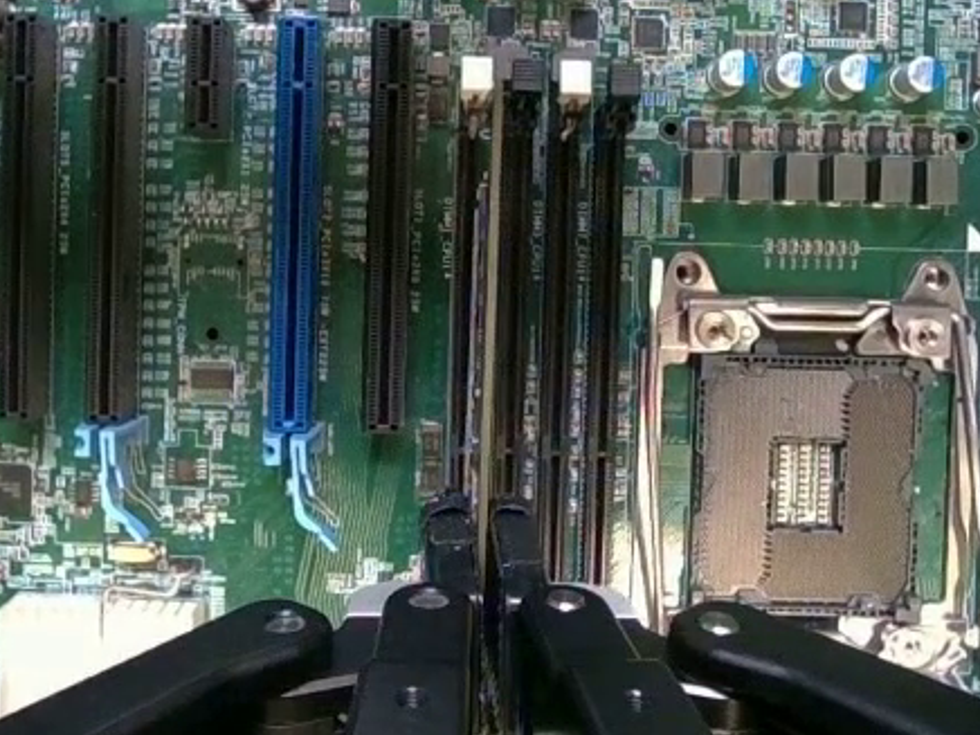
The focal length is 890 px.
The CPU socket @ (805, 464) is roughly 4.9 centimetres across.
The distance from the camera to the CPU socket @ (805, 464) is 19.9 centimetres.
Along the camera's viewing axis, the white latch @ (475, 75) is 18.4 centimetres out.
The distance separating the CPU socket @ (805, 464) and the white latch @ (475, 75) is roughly 11.5 centimetres.
